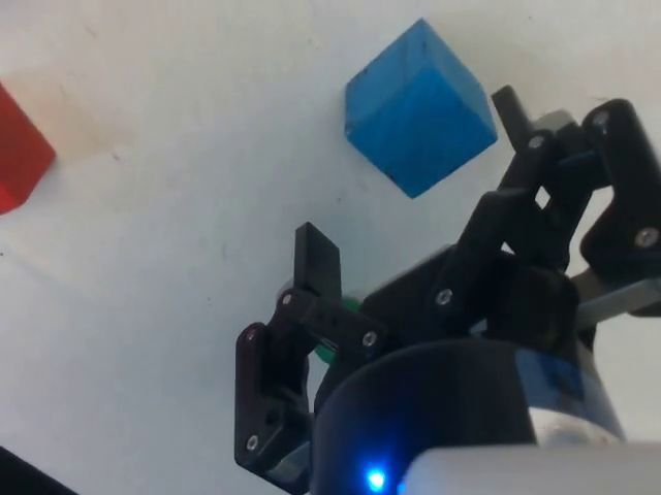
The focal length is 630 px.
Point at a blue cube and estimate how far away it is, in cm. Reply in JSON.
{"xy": [418, 106], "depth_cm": 26.4}
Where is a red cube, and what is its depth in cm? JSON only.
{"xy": [16, 154], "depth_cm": 31.2}
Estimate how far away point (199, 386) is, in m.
0.484
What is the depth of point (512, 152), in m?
0.339
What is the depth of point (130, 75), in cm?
31.2
